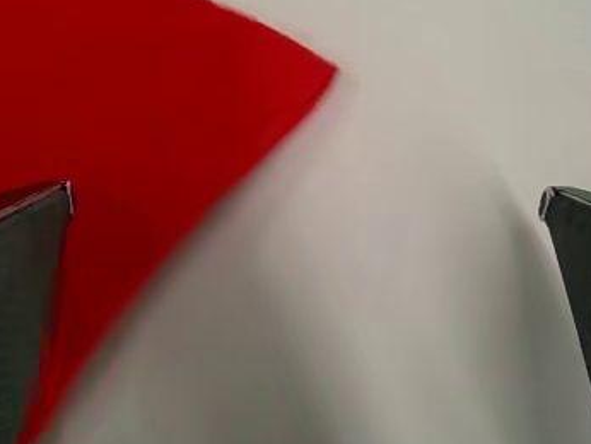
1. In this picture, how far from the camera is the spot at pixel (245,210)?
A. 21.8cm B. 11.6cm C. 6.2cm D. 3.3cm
B
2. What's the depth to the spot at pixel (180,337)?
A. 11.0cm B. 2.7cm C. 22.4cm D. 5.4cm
A
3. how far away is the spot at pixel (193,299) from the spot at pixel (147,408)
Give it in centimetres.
1.9cm
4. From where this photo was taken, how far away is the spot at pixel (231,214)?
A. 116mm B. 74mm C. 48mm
A
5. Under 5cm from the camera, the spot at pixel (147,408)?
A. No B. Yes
A
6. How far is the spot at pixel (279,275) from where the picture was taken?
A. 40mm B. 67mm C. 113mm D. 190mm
C
